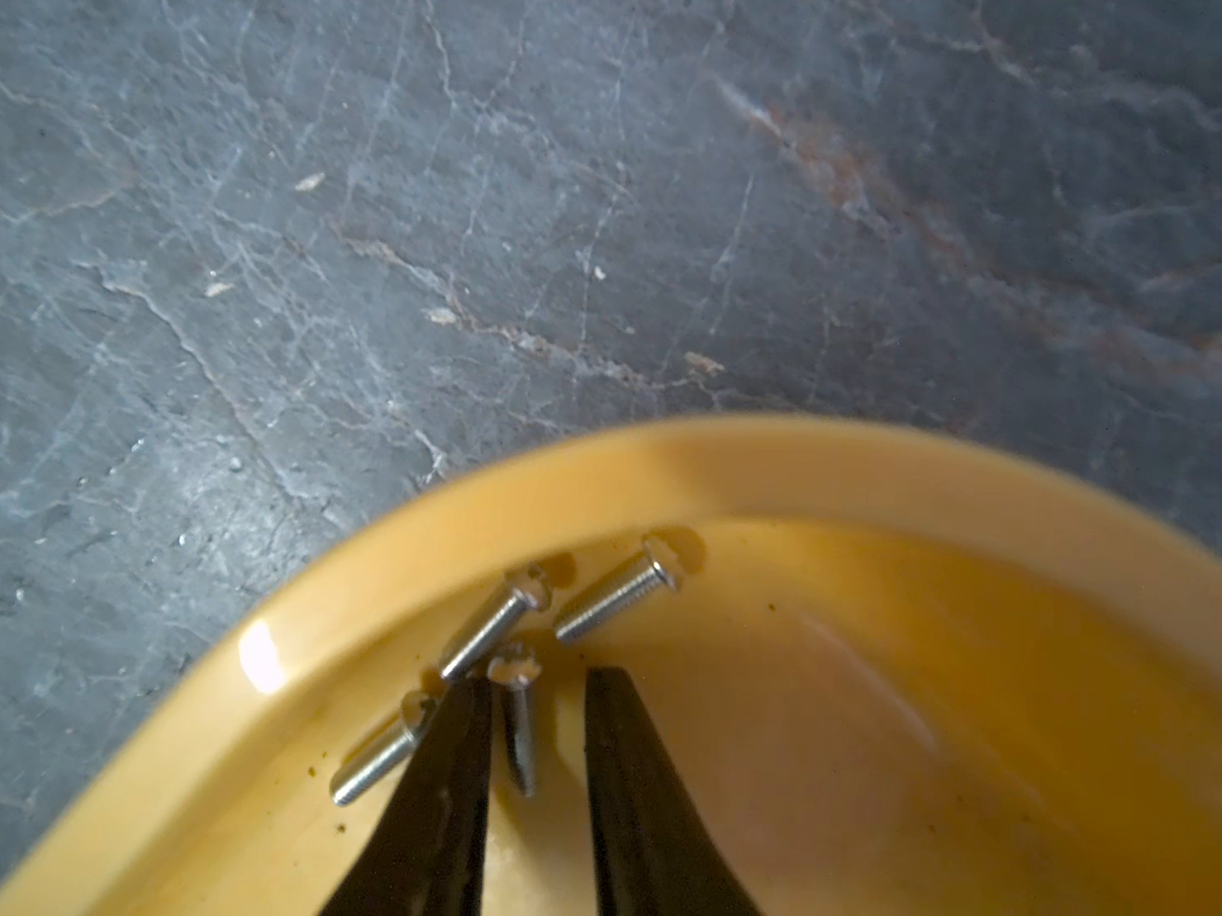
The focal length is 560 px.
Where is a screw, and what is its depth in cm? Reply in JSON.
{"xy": [653, 570], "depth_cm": 9.3}
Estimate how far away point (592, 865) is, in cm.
9.9
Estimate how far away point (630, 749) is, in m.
0.08
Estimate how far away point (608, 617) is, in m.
0.10
